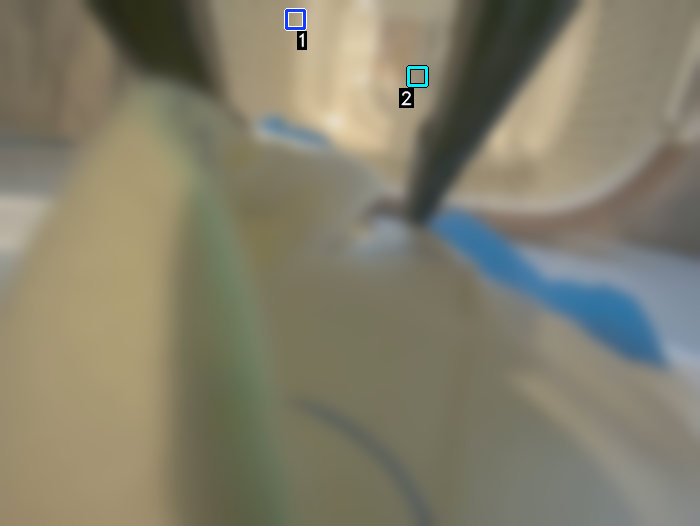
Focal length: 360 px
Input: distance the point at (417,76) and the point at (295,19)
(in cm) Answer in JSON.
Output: {"estimate_cm": 10.7}
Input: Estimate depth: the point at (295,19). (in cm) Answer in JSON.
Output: {"estimate_cm": 28.1}
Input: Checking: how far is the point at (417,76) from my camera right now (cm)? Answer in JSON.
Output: {"estimate_cm": 29.4}
